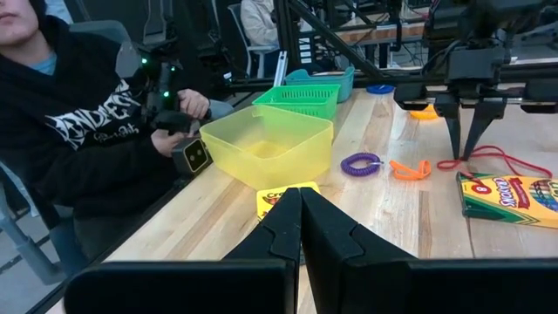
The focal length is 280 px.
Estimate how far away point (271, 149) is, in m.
0.49
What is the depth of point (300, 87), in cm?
60.6
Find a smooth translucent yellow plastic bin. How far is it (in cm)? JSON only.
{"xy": [268, 143], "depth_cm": 50.9}
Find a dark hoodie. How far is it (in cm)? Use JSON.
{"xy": [78, 151], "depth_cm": 49.8}
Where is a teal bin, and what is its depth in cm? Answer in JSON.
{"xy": [299, 78], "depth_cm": 72.3}
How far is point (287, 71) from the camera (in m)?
0.76
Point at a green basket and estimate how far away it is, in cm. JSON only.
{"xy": [316, 105], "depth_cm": 49.8}
